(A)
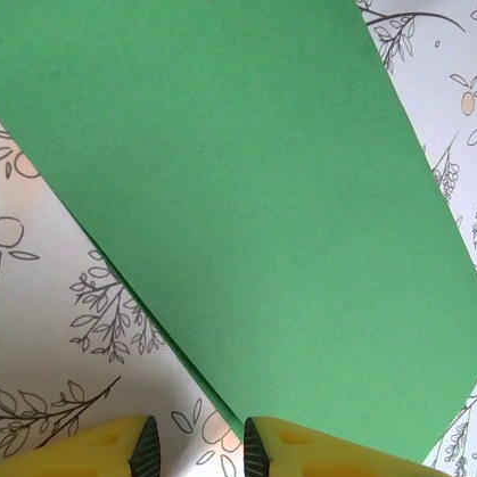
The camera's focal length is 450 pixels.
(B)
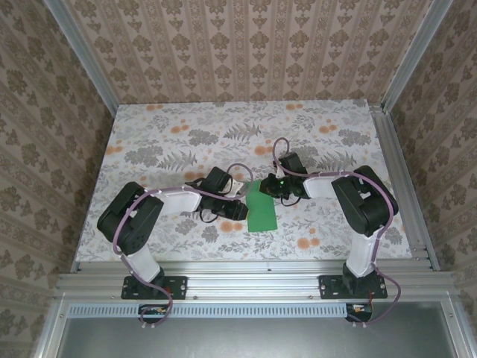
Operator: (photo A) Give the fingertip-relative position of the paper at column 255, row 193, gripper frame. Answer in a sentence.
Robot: It needs 13 mm right, 43 mm up and 33 mm forward.
